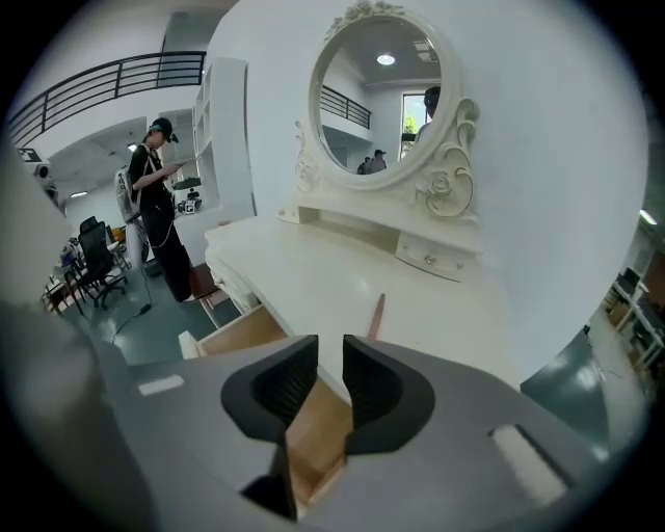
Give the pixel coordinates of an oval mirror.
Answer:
(380, 88)

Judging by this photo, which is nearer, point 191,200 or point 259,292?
point 259,292

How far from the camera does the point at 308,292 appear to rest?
30.4 centimetres

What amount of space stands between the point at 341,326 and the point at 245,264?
1.003ft

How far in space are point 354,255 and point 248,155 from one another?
1282 mm

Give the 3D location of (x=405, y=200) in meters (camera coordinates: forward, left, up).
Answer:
(0.405, -0.211, 0.179)

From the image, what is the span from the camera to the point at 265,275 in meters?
0.349

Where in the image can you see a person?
(156, 197)

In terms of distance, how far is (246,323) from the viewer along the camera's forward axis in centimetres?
31.3

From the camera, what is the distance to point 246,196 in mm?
1173

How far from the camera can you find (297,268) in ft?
1.219

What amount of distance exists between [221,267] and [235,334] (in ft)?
0.796

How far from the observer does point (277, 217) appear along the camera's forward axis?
67.9 cm

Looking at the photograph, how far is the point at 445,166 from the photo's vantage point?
30.9cm

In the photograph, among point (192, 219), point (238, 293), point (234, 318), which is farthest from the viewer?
point (234, 318)

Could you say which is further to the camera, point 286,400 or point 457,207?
point 457,207

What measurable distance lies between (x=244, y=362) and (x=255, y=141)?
53.20 inches

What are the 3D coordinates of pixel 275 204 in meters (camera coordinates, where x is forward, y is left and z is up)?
(0.981, 0.372, 0.393)

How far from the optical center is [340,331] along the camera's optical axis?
0.750 ft

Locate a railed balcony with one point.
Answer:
(103, 77)
